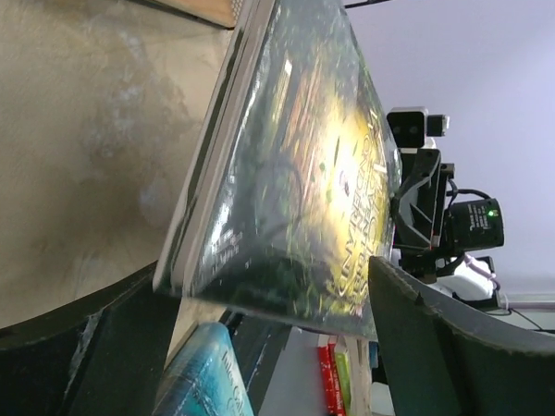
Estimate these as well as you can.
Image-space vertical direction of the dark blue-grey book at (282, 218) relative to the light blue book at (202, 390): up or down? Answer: Up.
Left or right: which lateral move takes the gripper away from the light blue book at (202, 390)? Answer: Right.
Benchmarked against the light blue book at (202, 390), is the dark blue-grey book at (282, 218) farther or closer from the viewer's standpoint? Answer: Closer.
